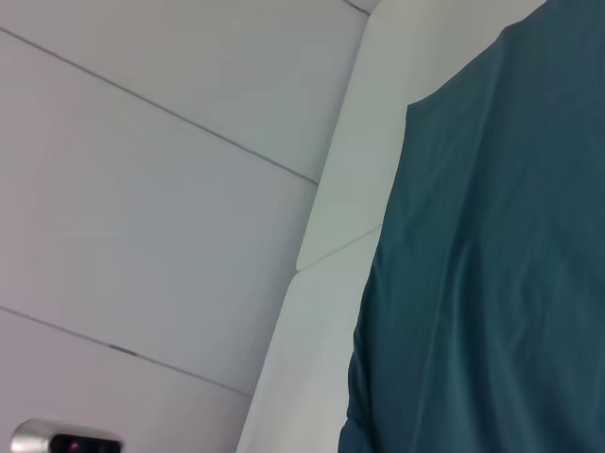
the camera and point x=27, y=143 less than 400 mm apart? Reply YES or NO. NO.
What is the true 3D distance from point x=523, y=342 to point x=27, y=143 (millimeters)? Straight-line distance, point x=523, y=342 to point x=27, y=143: 792 mm.
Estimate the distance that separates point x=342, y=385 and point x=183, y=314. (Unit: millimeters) The 3D distance between point x=342, y=385 and point x=183, y=314 comes to 392 mm.
